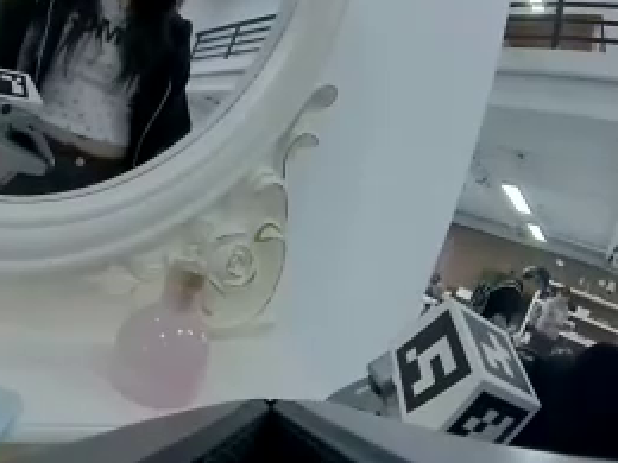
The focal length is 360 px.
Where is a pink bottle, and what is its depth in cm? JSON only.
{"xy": [165, 338], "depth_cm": 24.6}
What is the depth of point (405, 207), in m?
0.631
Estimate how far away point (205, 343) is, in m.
0.282
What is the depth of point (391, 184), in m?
0.570
